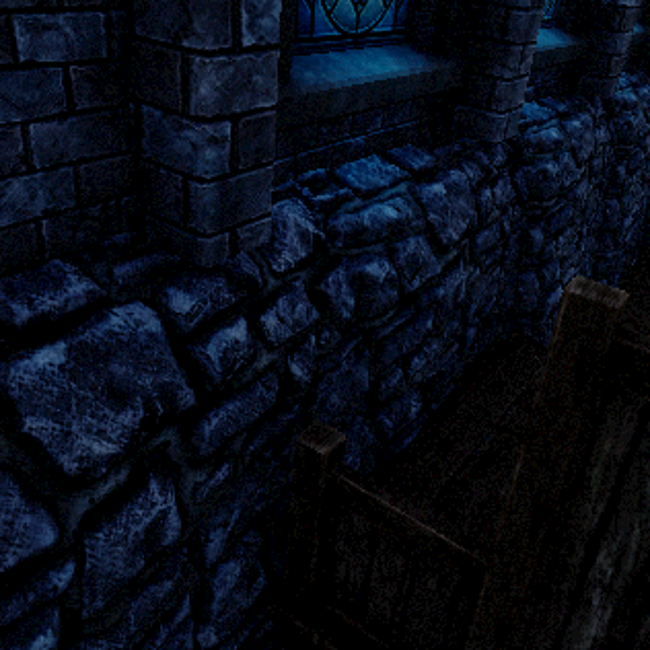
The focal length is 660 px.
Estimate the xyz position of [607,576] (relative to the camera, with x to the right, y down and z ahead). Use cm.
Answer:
(99, 86, 230)

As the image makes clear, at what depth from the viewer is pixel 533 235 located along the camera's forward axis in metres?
5.98

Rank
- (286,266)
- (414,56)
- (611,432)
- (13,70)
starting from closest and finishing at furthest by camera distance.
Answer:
(611,432) < (13,70) < (286,266) < (414,56)

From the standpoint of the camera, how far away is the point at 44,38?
7.58 feet

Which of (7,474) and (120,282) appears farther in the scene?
(120,282)

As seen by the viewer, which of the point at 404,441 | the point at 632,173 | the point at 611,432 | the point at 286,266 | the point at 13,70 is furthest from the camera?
the point at 632,173

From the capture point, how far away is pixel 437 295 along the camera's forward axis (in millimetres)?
4343

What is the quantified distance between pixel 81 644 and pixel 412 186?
122 inches

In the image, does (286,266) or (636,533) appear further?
(286,266)

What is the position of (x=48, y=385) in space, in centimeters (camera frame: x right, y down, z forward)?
(-93, 20, 231)

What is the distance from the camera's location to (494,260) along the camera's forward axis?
528 cm

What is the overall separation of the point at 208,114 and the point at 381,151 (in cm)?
216

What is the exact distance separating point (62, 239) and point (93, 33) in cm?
81

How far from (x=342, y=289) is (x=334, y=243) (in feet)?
0.97

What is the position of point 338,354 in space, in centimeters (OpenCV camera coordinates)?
(9, 15, 357)

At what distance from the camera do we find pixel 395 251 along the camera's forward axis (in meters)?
3.97

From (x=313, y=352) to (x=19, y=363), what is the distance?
1511 millimetres

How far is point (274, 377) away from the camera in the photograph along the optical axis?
3150mm

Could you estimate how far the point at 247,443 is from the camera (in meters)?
3.10

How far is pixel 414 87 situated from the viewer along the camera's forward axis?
4131 mm

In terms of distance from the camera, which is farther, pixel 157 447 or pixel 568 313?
pixel 157 447

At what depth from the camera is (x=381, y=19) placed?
13.0 feet

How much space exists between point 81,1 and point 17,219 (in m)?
0.83
